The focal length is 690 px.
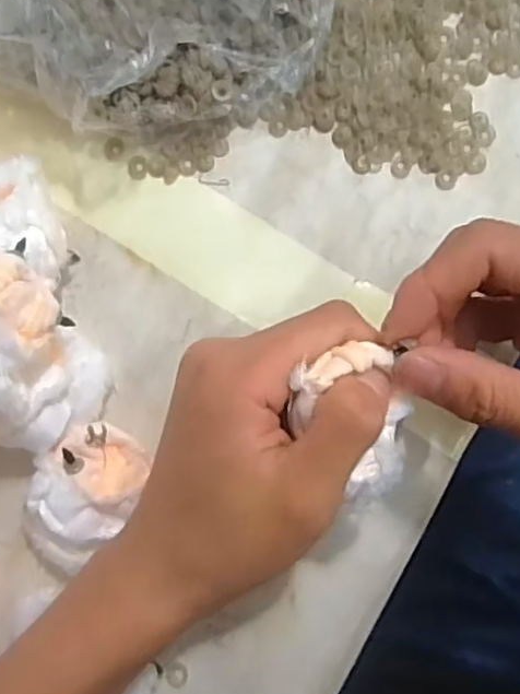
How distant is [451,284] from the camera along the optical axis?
8.78 inches

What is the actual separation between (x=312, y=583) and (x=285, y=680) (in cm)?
4.0

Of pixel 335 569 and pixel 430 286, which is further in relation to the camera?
pixel 335 569

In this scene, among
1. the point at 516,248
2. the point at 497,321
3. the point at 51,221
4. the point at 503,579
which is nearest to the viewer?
the point at 516,248

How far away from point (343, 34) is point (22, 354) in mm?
198

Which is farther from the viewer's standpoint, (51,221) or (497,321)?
(51,221)

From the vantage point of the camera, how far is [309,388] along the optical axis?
0.751 ft

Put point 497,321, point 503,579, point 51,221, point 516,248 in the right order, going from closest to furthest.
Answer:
point 516,248 → point 497,321 → point 51,221 → point 503,579

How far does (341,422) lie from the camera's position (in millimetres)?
220

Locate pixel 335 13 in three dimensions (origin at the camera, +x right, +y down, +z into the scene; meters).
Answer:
(0.035, -0.152, 0.308)

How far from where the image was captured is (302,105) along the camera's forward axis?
0.31 metres

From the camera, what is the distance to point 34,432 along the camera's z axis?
28.0 centimetres

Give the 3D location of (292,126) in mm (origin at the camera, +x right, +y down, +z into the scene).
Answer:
(15, -102, 313)

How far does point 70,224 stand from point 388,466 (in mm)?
178

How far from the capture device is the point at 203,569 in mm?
237

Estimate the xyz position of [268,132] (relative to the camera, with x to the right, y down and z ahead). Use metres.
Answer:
(0.004, -0.099, 0.314)

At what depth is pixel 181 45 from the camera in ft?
0.96

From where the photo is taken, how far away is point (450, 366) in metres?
0.23

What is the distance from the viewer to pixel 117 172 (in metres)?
0.32

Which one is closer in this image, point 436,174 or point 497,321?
point 497,321

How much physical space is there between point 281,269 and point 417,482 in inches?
4.34

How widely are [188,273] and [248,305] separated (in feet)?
0.10

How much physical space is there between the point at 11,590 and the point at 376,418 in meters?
0.19
